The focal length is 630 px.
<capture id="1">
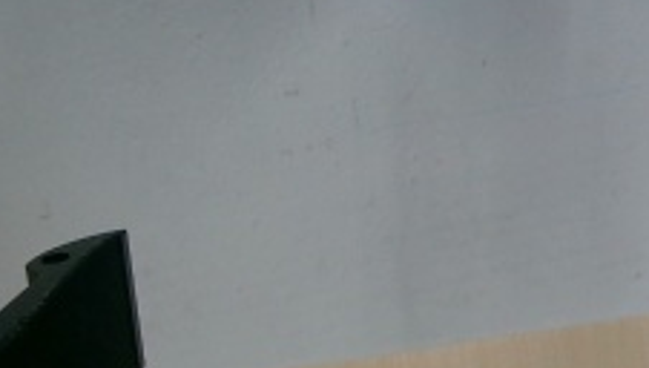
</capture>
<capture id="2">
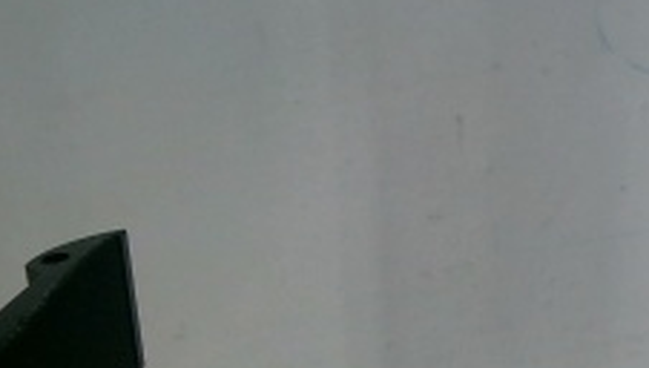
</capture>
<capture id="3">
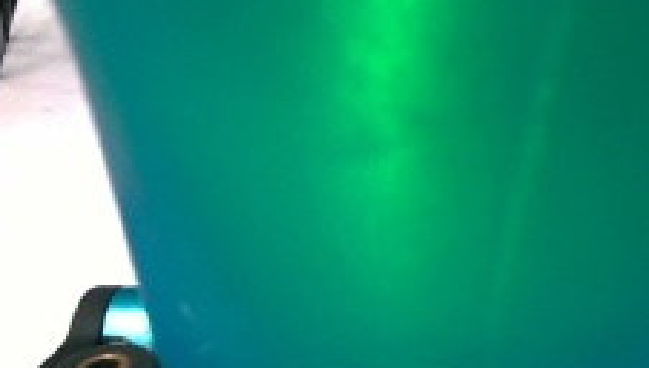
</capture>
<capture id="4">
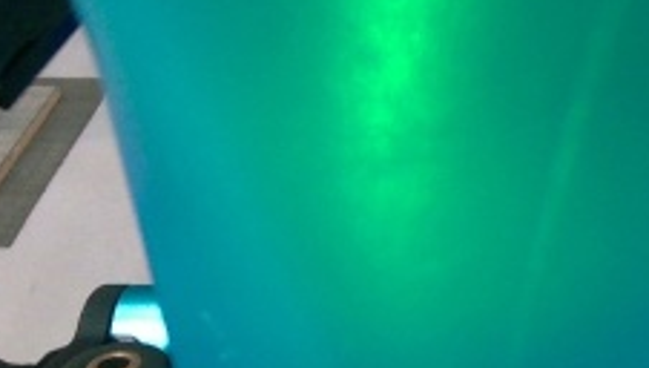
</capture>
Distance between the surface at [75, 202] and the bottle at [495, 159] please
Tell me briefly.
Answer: Around 55.1 inches, point to point.
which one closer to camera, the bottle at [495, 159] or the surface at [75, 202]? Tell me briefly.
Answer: That's the bottle at [495, 159].
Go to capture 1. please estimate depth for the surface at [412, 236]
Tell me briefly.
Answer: Maybe 12.2 inches.
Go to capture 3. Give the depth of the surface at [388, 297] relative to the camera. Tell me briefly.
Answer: 1.9 inches, roughly.
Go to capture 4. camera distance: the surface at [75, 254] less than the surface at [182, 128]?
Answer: no
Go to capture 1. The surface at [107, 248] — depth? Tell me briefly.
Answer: The surface at [107, 248] sits about 3.7 inches away.
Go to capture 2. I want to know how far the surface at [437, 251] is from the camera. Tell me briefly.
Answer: Around 11.2 inches.
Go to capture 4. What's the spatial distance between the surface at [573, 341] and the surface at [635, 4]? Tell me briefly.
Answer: roughly 1.0 inches
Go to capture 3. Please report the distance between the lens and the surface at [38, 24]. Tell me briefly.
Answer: It's 13.3 inches away.
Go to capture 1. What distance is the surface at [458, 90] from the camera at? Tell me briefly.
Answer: Roughly 11.3 inches from the viewpoint.
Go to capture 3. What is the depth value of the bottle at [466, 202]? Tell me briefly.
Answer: Estimated at 1.7 inches.
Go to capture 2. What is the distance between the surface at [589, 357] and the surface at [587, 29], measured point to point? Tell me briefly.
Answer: Roughly 6.1 inches in a straight line.
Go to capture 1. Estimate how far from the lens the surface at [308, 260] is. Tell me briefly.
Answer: I'd say 12.2 inches.
